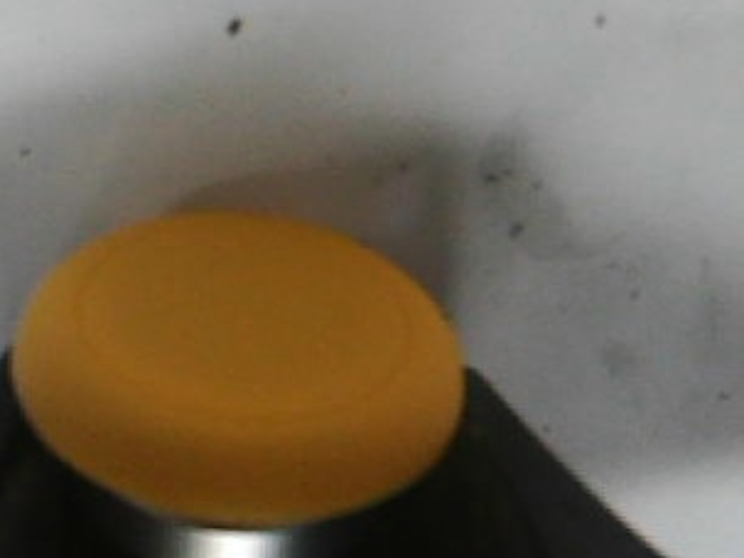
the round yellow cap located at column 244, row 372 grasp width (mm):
38
